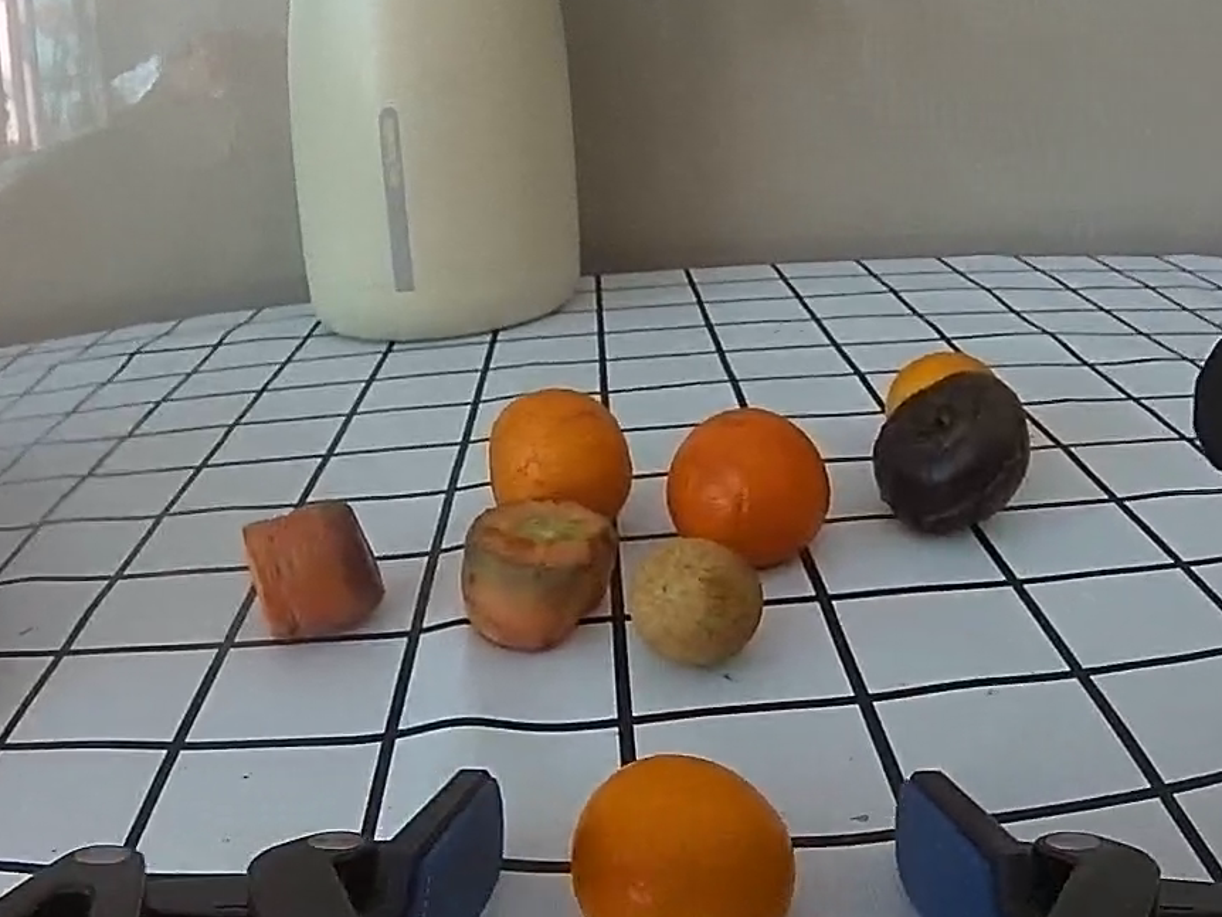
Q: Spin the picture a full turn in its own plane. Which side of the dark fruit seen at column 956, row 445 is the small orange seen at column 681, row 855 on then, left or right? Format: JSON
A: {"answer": "left"}
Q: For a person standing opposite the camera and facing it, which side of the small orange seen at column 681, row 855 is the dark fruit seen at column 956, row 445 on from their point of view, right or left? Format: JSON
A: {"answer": "left"}
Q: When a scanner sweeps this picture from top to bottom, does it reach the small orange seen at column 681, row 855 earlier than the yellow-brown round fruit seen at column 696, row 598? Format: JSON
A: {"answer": "no"}
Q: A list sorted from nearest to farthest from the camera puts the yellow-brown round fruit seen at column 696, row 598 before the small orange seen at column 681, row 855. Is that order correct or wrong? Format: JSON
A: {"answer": "wrong"}
